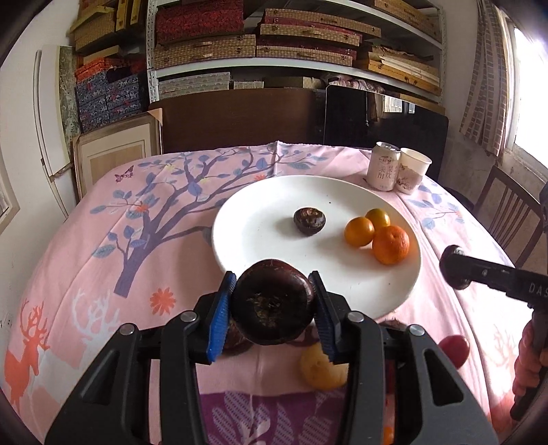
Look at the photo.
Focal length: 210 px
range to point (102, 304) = 17.2 cm.
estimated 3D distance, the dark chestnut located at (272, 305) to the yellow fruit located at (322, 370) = 8.2 cm.
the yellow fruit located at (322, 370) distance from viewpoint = 12.2 cm.
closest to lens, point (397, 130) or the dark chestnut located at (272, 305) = The dark chestnut located at (272, 305).
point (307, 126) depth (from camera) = 103.4 cm.
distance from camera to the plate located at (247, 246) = 24.7 cm.
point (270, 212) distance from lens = 30.0 cm.
